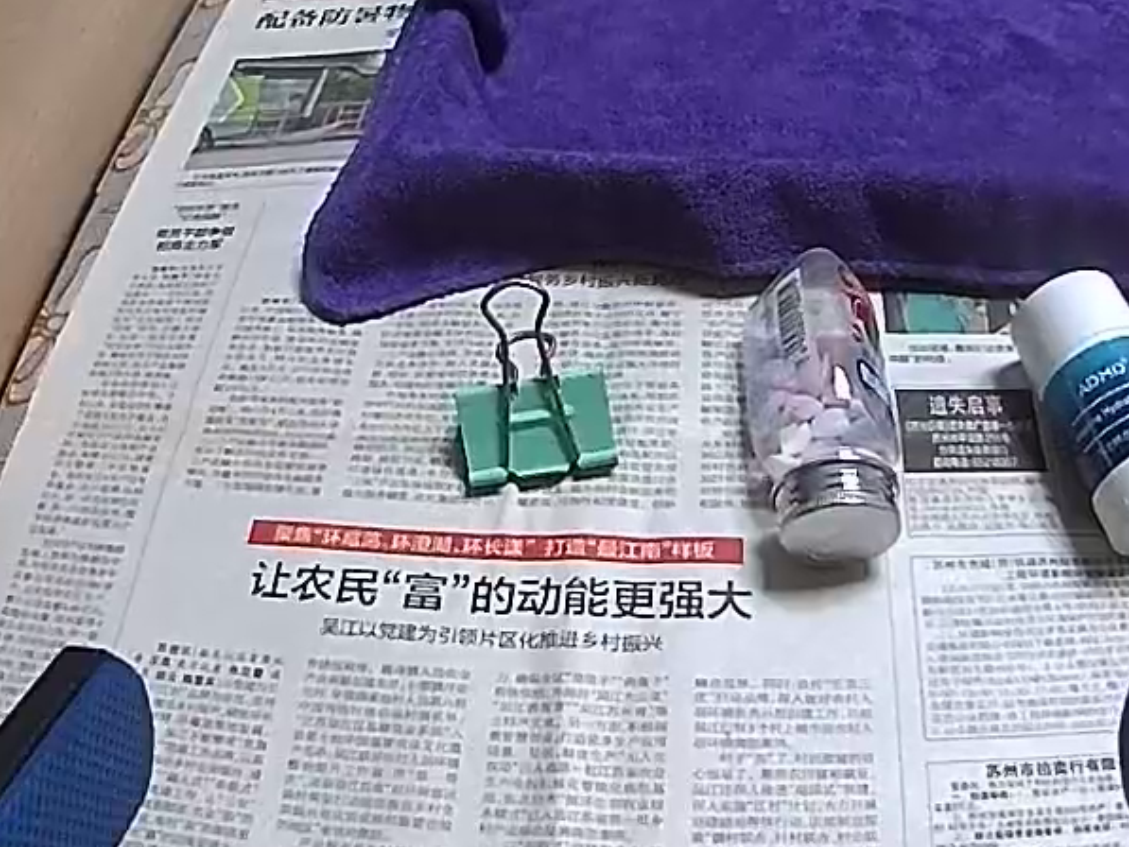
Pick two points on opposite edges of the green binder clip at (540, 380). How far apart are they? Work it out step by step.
Actual size ≈ 3.6 cm
Edges: (458, 394), (592, 372)
Size in the image = √((592 - 458)² + (394 - 372)²) = 136 px
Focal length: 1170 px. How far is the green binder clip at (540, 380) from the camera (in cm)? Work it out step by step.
Distance = focal length × actual size / size in the image = 1170 × 3.6 / 136 = 31.0 cm
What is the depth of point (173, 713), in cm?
26.4
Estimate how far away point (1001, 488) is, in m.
0.301
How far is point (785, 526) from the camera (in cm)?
27.5
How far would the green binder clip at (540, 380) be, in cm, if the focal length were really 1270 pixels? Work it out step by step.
Distance = focal length × actual size / size in the image = 1270 × 3.6 / 136 = 33.6 cm
